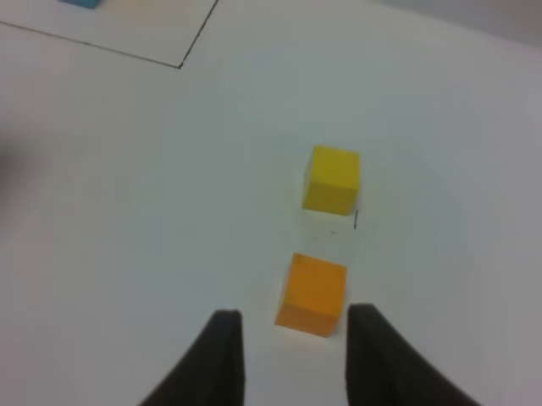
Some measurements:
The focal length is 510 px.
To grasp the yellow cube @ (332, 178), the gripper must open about 4.4 centimeters.
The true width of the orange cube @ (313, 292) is 4.1 centimeters.
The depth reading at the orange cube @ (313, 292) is 35.5 centimeters.
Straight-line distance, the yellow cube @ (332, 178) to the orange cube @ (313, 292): 10.5 centimeters.
